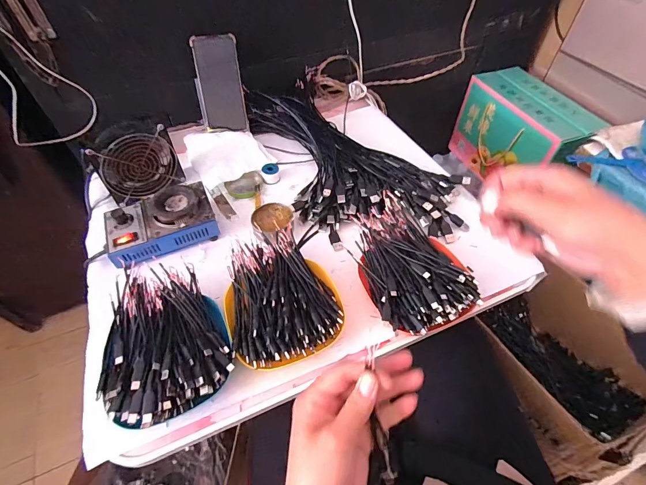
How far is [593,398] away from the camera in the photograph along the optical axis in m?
0.635

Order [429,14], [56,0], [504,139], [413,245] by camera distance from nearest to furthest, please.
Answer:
[413,245] < [56,0] < [429,14] < [504,139]

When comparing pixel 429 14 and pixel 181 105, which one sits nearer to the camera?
pixel 181 105

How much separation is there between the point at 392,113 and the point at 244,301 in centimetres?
107.3

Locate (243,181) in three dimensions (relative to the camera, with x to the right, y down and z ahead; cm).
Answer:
(-14.6, -11.1, 62.7)

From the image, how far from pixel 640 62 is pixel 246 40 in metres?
0.834

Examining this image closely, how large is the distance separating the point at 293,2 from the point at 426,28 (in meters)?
0.318

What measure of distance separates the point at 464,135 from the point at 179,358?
0.975 m

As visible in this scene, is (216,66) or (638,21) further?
(638,21)

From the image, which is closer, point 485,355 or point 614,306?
point 614,306

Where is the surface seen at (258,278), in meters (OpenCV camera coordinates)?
(-0.080, 0.045, 0.426)

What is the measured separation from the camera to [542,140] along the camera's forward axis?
804 millimetres

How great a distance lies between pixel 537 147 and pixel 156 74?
2.758 ft

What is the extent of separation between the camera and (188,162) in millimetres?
633

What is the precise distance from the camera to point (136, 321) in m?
0.394

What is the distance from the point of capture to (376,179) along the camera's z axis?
1.820 feet

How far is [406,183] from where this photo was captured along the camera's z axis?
0.557 m

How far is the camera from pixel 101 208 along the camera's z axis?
23.15 inches

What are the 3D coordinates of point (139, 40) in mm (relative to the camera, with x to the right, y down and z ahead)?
(-313, -346, 587)

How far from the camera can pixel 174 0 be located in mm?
582

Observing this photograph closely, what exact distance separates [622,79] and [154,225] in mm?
1001

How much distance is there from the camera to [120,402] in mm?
338

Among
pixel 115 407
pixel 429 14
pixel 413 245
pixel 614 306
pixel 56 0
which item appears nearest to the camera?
pixel 614 306
